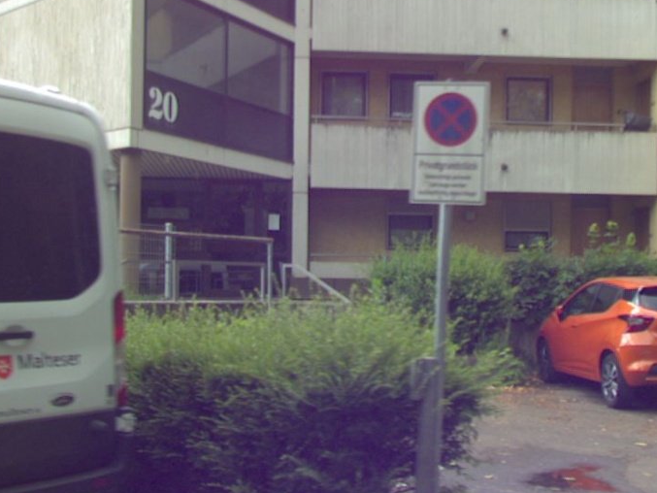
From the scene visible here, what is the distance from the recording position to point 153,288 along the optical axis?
447 centimetres

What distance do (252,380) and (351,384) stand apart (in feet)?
2.22

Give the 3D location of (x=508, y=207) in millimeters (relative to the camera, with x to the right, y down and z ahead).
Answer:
(3928, -827, 21210)

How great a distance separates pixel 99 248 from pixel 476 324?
9.42 metres

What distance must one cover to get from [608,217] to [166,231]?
18.2 m

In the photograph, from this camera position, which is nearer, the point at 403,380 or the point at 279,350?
the point at 403,380

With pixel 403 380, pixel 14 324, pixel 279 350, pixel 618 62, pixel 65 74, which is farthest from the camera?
pixel 618 62

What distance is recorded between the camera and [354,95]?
70.0 feet

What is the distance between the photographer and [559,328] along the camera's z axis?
12.9 m

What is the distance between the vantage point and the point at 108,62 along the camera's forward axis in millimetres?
4418

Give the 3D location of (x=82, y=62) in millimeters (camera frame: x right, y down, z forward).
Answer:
(-1115, -806, 4410)

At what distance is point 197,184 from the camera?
4873 millimetres

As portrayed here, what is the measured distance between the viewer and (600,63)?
21286 millimetres

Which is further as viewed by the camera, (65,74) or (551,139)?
(551,139)

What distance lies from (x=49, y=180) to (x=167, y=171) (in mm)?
682

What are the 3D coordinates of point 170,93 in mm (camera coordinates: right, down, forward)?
(-777, -728, 4771)

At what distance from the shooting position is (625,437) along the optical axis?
910 centimetres

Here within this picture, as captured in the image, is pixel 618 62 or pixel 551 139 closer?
pixel 551 139

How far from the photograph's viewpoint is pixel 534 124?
19745mm

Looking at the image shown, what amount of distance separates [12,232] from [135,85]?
1021 millimetres

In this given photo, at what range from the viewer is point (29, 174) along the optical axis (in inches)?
160

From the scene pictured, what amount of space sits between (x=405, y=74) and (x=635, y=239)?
244 inches

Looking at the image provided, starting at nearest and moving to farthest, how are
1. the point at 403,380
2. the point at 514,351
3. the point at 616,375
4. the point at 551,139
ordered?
the point at 403,380 → the point at 514,351 → the point at 616,375 → the point at 551,139
